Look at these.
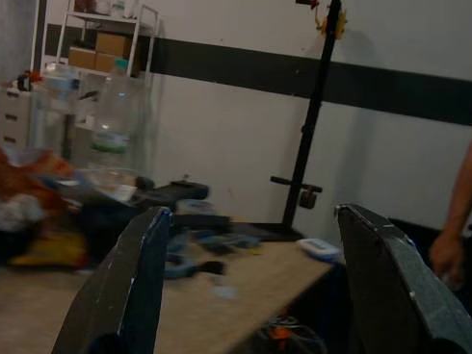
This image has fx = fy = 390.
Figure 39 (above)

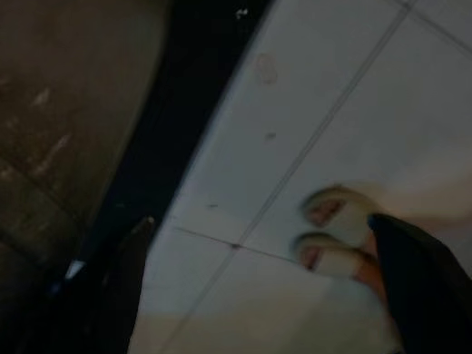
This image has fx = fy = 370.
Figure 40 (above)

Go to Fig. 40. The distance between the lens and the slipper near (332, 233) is 81.3 cm.
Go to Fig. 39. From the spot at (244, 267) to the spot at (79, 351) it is 56.7 cm.
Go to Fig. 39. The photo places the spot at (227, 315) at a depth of 45.9 cm.
